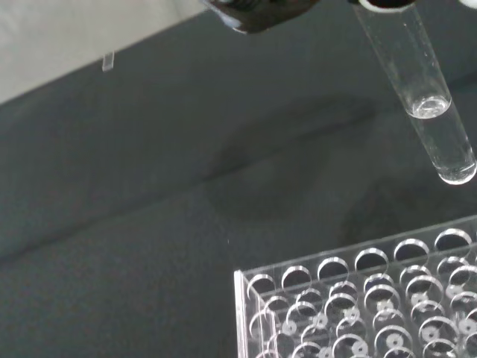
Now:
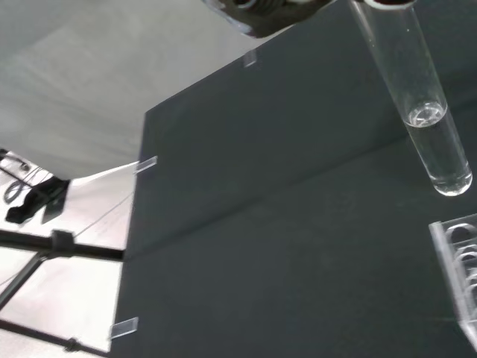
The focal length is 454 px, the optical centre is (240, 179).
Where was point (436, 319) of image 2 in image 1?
out of view
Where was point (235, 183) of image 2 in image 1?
[63, 209]
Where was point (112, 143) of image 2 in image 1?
out of view
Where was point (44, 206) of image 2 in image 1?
out of view
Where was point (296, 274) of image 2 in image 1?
[107, 324]
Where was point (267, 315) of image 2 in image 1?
out of view
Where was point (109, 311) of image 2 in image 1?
out of view
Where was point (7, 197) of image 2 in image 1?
out of view
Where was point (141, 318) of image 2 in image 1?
out of view
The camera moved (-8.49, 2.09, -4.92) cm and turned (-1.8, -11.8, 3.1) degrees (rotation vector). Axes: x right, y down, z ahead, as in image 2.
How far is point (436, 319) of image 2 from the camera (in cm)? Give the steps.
Match in image 1: out of view, so can't triangulate
Depth ≈ 38.5 cm
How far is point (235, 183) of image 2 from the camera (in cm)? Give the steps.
Match in image 1: (63, 209)
Lens distortion: small
Corrected for the turn = (63, 209) rotated by (1.8, 11.8, -3.1) degrees = (166, 200)
Parallax in x = 166 - 235 = -69 px
Pixels from centre = 166 - 240 = -74 px
Depth = (focal length * move right - pixels from centre * move ahead) / parallax = (454 * (-8.49) - (-74) * (-4.92)) / (-69) = (-3854.46 - 364.08) / (-69) = -4218.54 / (-69) = 61.1 cm
